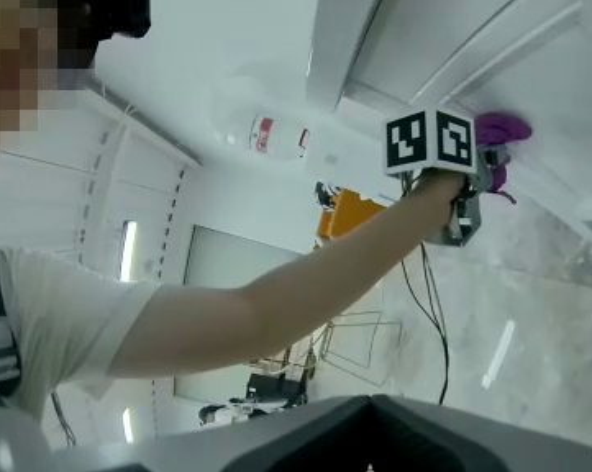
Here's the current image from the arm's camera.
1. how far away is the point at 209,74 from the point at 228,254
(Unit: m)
3.347 m
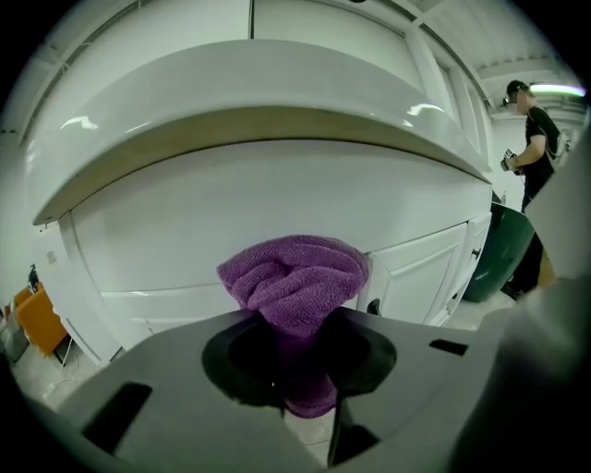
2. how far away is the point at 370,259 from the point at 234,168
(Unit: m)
0.123 m
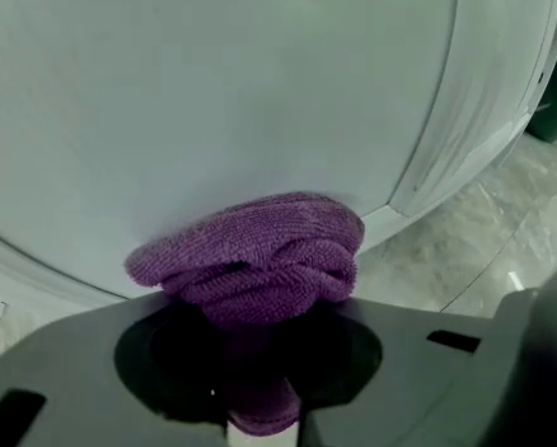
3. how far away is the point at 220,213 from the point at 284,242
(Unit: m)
0.029 m
